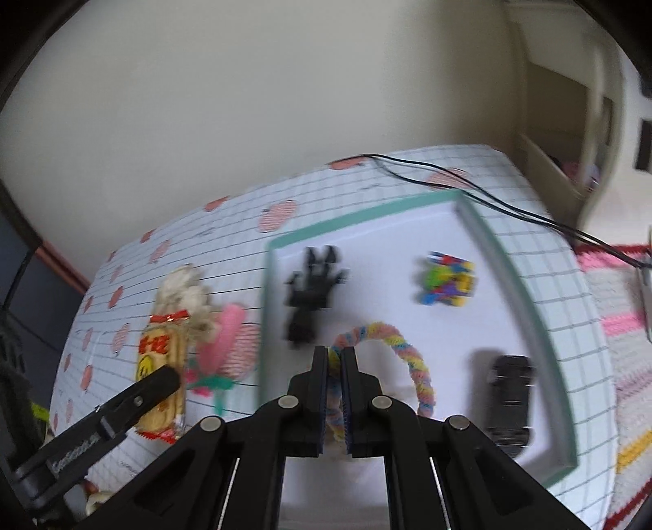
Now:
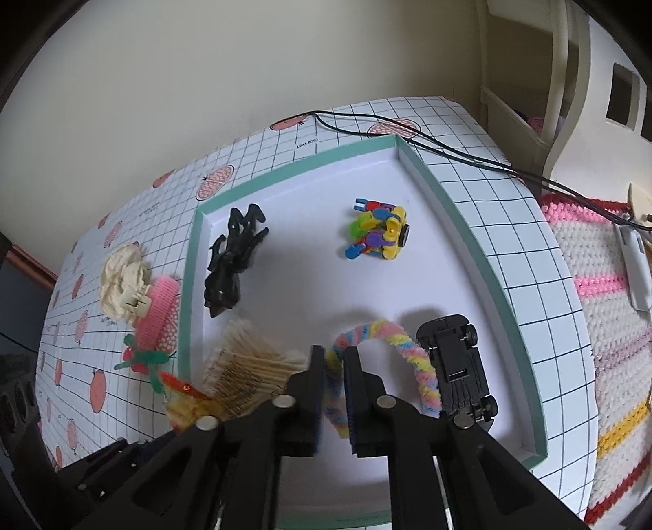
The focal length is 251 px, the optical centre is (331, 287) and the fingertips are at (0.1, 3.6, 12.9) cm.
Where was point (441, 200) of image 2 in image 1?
[496, 252]
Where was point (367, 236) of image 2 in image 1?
[442, 286]
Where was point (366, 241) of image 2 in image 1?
[442, 290]
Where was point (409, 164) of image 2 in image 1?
[468, 217]
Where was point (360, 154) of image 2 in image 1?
[424, 206]
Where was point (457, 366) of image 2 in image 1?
[512, 396]
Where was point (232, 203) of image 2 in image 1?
[303, 241]
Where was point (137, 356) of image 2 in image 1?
[202, 380]
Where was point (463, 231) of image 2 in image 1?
[515, 280]
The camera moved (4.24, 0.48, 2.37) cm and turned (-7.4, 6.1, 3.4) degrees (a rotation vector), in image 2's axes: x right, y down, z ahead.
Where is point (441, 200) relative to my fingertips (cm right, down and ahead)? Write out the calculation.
Match in image 1: (496, 252)
Lens distortion: too large to triangulate
Estimated depth ~ 17.4 cm
Right of the camera ~ 8.6 cm
Down from the camera ~ -6.7 cm
Offset = (right, down, depth) - fingertips = (8.6, -6.7, 17.4) - (0.1, 3.6, 12.9) = (8.5, -10.3, 4.5) cm
Between the fingers? no
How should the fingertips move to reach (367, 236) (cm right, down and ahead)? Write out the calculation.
Match in image 1: (442, 286)
Lens distortion: too large to triangulate
Estimated depth ~ 16.2 cm
Right of the camera = (x - centre x) * depth / focal length = (367 - 331) * 16.2 / 251 = 2.3 cm
Down from the camera = (y - centre y) * depth / focal length = (236 - 287) * 16.2 / 251 = -3.3 cm
Offset = (right, down, depth) - fingertips = (2.3, -3.3, 16.2) - (0.1, 3.6, 12.9) = (2.2, -6.9, 3.3) cm
Between the fingers? no
